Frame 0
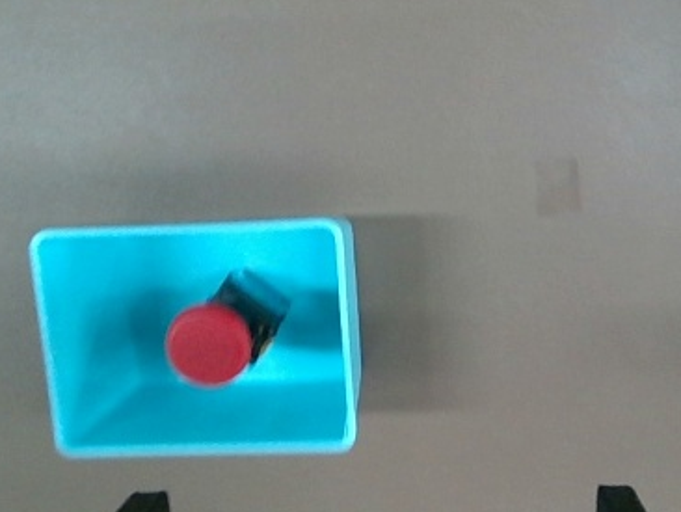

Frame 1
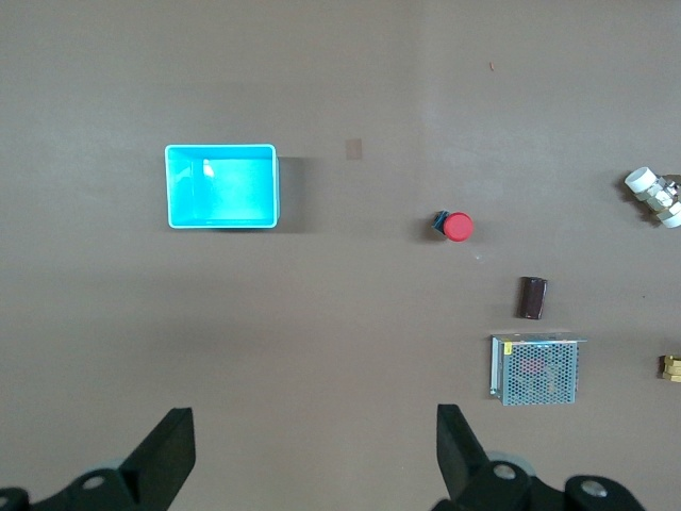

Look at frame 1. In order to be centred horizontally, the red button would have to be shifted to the left.
